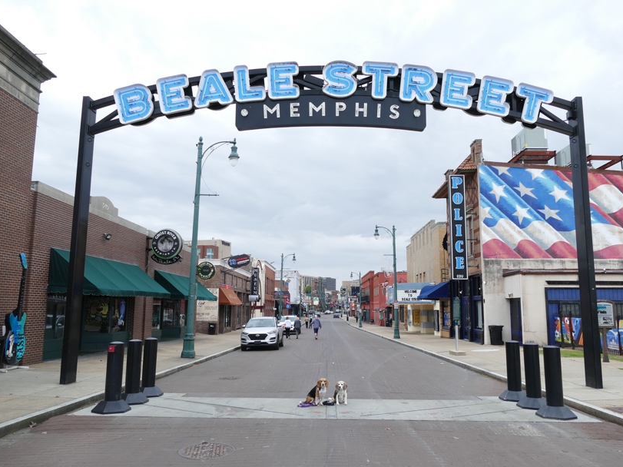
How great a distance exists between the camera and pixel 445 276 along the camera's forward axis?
134ft

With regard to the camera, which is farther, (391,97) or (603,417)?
(391,97)

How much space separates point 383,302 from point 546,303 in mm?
44691

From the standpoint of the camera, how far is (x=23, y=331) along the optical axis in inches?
560

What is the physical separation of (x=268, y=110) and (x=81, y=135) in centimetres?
442

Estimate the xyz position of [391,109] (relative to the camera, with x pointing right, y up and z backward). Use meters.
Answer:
(1.90, 2.95, -12.08)

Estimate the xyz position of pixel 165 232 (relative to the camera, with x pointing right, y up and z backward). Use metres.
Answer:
(-6.55, 0.05, -22.94)

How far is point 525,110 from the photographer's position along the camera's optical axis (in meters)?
12.1

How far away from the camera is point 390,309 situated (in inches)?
2503

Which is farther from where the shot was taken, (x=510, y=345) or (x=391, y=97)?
(x=391, y=97)

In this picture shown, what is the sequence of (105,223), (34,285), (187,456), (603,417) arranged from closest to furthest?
(187,456), (603,417), (34,285), (105,223)

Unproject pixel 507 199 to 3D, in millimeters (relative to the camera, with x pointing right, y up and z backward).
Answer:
(10777, 1881, -27878)

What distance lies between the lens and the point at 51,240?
638 inches

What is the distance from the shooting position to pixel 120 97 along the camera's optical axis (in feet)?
40.0

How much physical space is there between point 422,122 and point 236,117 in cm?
444

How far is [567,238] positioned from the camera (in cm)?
2773

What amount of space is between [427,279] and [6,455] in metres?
44.2

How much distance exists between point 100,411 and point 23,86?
1071 cm

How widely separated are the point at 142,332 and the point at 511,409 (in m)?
18.7

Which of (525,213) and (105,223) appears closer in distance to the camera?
(105,223)

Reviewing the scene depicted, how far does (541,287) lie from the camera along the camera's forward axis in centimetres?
2462

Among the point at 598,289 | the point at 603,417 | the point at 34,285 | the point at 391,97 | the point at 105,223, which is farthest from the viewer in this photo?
the point at 598,289

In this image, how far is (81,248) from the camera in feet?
38.4
